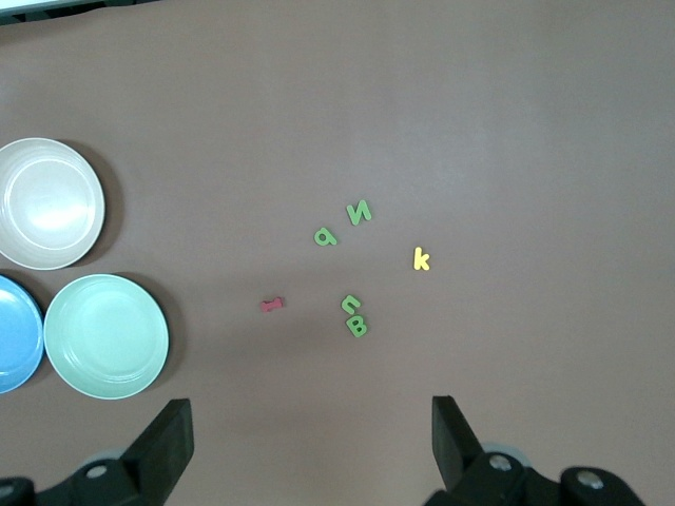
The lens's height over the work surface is 61.2cm.
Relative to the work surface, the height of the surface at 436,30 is 0.0cm.
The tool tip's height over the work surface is 45.6cm.
